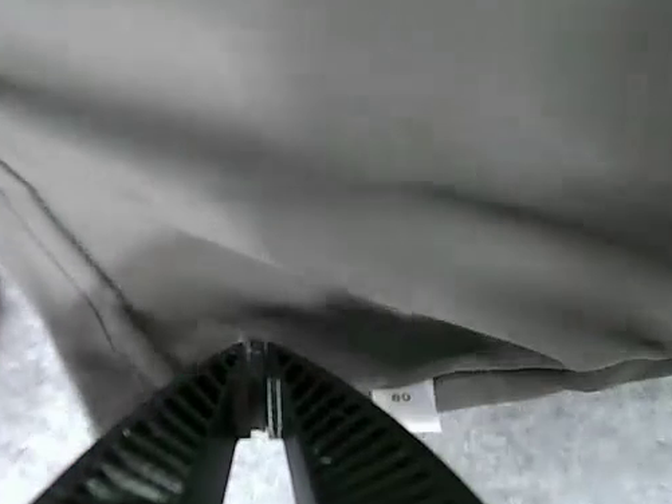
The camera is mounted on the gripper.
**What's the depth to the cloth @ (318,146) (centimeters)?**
13.5 cm

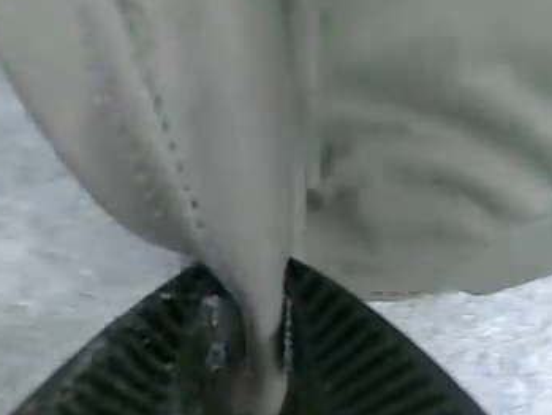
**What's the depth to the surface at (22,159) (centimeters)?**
16.6 cm

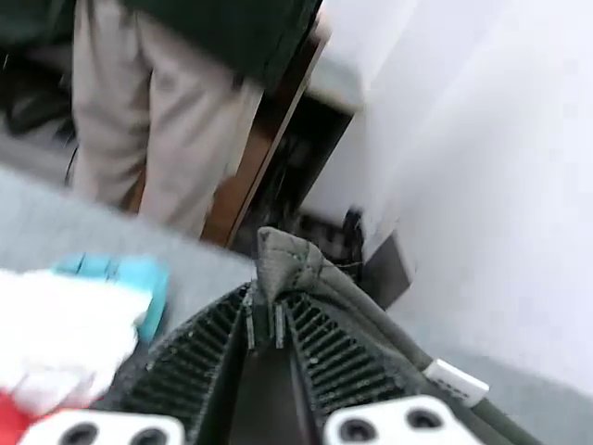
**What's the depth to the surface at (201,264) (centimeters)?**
61.5 cm

